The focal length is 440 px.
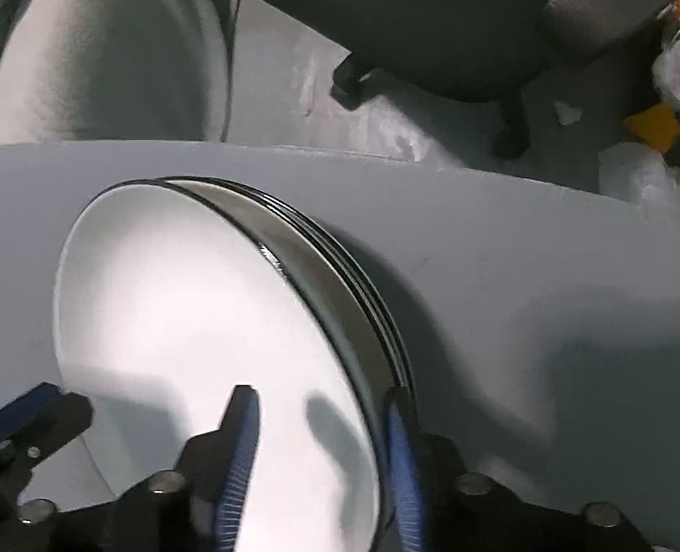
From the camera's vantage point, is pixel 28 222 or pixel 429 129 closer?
pixel 28 222

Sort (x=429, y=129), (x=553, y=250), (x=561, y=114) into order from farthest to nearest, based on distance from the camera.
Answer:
(x=429, y=129), (x=561, y=114), (x=553, y=250)

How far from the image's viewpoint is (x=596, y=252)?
136 millimetres

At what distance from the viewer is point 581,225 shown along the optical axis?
0.449ft

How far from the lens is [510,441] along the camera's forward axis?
0.517 feet

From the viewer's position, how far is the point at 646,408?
0.136 m

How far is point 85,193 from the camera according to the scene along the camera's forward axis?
21.9cm

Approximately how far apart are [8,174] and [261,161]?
0.221 m

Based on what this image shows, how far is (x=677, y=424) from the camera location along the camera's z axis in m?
0.131

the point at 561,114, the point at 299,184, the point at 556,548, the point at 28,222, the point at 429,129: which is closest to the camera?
the point at 556,548

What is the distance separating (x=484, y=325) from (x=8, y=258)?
31.6 cm

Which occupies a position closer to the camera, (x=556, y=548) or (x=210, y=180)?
(x=556, y=548)

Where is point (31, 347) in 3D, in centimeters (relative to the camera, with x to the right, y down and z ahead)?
(-22.8, 5.1, 26.7)

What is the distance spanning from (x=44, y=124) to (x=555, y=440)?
0.791 m

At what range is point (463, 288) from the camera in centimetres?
15.5

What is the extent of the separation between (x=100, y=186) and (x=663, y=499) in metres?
0.318

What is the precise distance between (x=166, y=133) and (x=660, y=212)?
86.1 cm

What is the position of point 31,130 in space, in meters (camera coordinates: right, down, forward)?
(-0.514, -0.252, 0.584)

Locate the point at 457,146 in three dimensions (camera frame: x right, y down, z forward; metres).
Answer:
(0.219, -0.242, 0.784)

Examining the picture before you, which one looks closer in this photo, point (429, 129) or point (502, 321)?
point (502, 321)

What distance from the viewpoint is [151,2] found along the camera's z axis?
0.675 metres

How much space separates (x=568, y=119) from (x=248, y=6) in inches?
28.94

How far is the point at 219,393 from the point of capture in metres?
0.179
